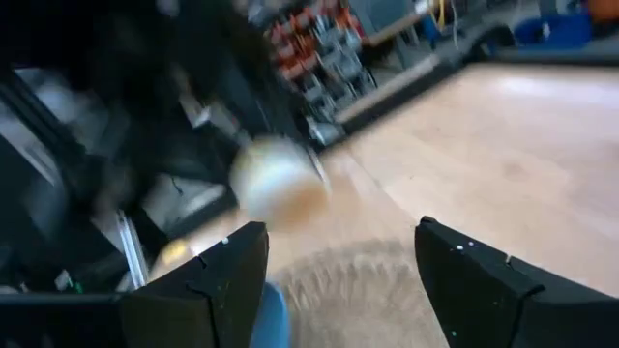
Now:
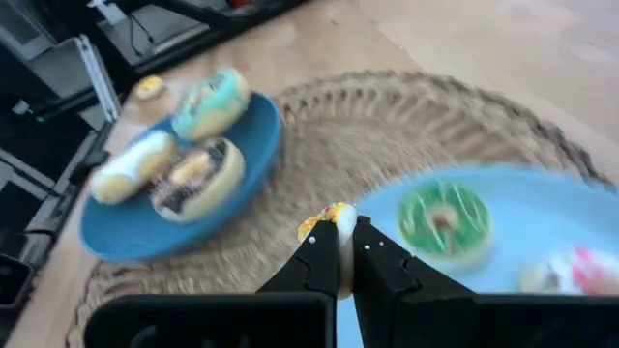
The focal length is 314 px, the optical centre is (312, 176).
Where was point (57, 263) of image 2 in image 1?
out of view
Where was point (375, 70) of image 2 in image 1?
[382, 236]
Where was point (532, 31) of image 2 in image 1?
[530, 191]
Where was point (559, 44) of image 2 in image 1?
[562, 208]
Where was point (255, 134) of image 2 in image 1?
[264, 329]
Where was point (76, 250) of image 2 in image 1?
out of view
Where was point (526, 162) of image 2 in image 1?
out of view
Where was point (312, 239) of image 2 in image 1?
on the gripper
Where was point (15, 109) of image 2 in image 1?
[59, 279]
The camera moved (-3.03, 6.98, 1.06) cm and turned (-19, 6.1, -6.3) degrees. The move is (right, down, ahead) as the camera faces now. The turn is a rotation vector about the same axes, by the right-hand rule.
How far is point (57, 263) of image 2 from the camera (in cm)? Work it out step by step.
Same point in image 1: out of view, so can't triangulate
Depth by eye: about 30.6 cm
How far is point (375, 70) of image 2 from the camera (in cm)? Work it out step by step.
Same point in image 1: (382, 236)
Lens distortion: small
Without the rotation = (382, 236) rotated by (19, -6.1, 6.3) degrees = (346, 136)
Disparity in y = 136 - 70 = 66 px
Pixels from centre = 136 - 176 = -40 px
Depth = (focal length * move down - pixels from centre * move ahead) / disparity = (314 * 6.98 - (-40) * 1.06) / 66 = (2191.72 - (-42.4)) / 66 = 2234.12 / 66 = 33.9 cm
